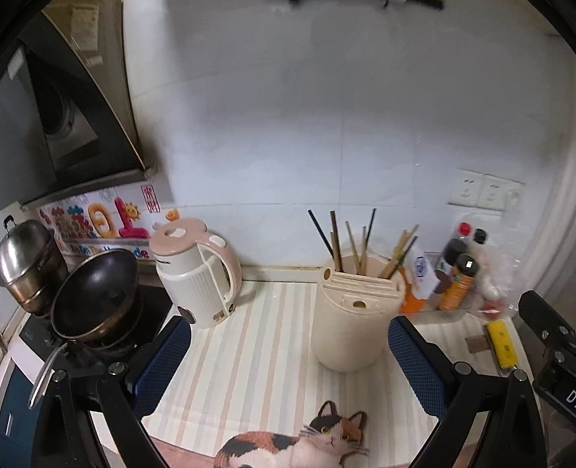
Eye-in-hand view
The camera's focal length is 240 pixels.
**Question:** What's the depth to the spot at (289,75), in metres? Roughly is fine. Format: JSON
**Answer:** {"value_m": 0.36}

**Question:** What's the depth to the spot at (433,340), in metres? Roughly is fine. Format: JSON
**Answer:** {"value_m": 0.45}

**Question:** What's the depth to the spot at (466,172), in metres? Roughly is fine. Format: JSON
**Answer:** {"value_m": 0.41}

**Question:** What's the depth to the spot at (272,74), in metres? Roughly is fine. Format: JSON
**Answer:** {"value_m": 0.36}

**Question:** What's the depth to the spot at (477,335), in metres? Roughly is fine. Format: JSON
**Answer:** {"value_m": 0.43}

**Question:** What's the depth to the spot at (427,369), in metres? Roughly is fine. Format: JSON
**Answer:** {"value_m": 0.07}

